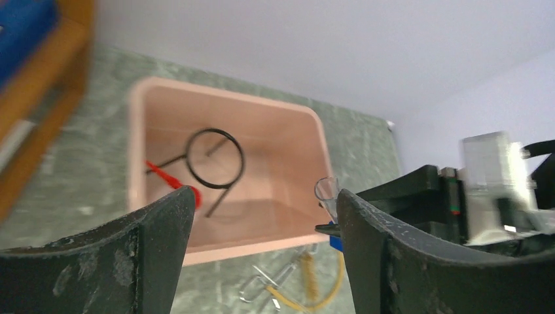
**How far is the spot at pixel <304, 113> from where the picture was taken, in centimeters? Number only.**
46.5

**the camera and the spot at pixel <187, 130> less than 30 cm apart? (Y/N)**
N.

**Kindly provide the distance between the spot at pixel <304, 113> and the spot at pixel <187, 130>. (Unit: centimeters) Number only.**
19.0

